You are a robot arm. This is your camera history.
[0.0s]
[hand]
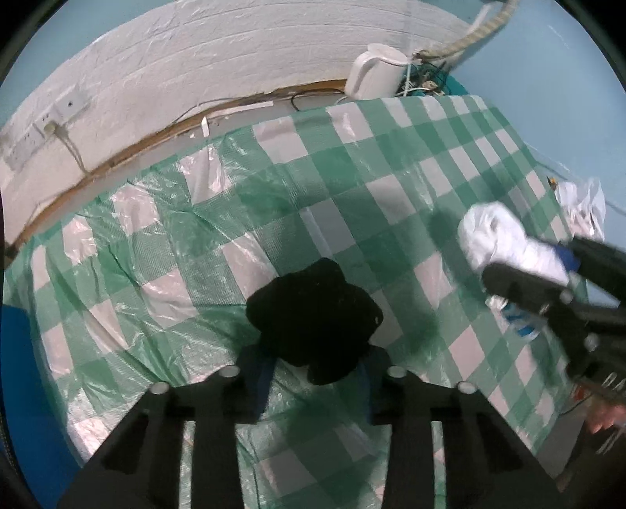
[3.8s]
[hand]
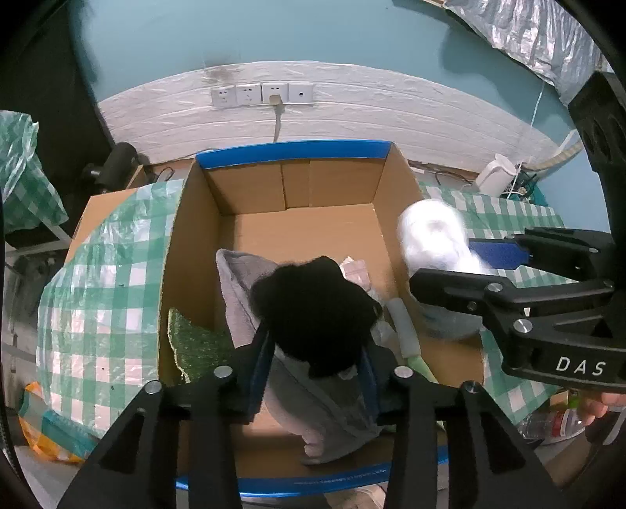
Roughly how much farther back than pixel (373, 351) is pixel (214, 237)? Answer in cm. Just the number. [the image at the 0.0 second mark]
4.0
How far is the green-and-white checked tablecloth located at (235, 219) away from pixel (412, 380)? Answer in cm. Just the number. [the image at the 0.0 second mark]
12.7
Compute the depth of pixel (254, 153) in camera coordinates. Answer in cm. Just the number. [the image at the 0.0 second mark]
14.4
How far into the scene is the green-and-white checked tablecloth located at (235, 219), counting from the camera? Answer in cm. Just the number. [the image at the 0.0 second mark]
14.1
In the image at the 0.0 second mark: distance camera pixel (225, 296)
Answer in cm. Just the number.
13.3
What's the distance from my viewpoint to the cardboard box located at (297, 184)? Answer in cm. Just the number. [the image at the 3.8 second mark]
28.7
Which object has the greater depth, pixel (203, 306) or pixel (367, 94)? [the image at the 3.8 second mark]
pixel (367, 94)
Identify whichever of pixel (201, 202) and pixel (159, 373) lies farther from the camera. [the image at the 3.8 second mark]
pixel (201, 202)
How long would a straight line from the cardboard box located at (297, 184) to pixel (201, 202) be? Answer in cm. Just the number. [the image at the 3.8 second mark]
11.8
